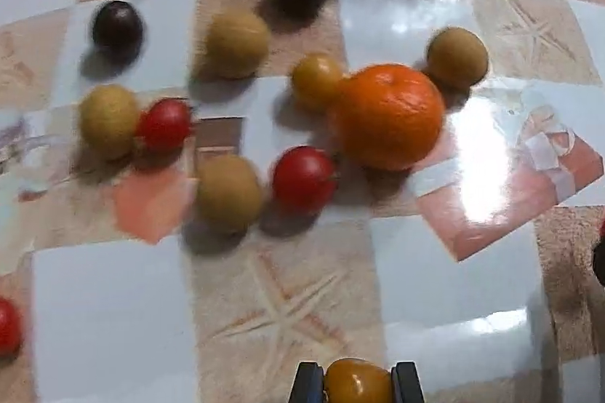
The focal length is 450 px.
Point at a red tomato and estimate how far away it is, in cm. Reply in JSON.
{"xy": [302, 172], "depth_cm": 14.1}
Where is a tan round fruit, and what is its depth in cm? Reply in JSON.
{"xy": [230, 195], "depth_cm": 13.6}
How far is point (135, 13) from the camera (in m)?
0.147
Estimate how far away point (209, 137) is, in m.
0.159
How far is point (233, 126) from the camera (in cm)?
16.2
